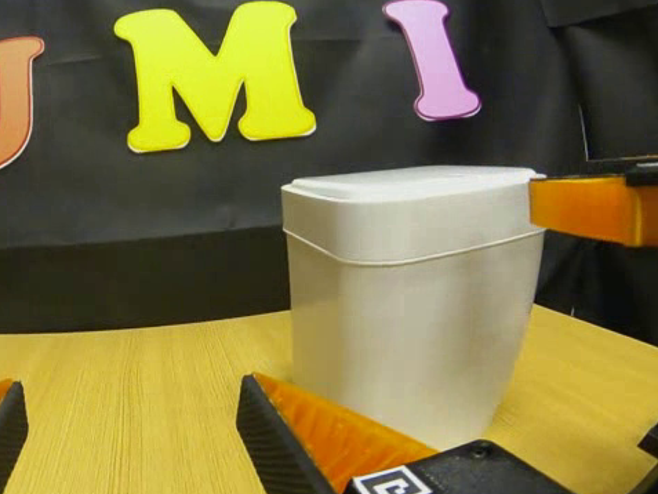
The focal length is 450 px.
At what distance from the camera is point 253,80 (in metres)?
0.710

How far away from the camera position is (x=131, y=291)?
65.7 centimetres

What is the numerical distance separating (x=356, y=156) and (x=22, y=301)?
64.6 cm

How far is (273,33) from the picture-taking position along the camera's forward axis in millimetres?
718

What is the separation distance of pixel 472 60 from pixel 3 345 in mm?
1074

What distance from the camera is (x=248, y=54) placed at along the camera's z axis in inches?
27.77

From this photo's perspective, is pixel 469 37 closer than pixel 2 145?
No

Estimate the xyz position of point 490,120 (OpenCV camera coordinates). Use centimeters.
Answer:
(38.0, -28.3, 90.0)

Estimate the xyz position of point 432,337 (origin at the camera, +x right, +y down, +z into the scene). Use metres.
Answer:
(0.081, 0.073, 0.318)

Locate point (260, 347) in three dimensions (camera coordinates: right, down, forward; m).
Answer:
(-0.089, 0.159, 0.606)

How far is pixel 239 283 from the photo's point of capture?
72.0 centimetres

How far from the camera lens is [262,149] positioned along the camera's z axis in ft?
2.366

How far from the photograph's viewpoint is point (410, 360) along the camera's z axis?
318 mm

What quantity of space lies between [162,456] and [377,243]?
288 mm

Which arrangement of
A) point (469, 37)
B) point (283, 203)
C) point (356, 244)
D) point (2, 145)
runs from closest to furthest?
point (356, 244)
point (283, 203)
point (2, 145)
point (469, 37)

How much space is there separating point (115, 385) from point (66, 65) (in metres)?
0.594

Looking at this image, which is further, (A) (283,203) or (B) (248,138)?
(B) (248,138)

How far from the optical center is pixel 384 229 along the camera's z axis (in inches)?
11.07

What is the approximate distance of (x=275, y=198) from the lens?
2.386 ft

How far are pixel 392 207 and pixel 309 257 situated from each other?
10.5 cm

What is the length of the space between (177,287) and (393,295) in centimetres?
48.5

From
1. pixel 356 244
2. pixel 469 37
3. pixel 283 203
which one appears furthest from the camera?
pixel 469 37

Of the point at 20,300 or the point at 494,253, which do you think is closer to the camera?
the point at 494,253
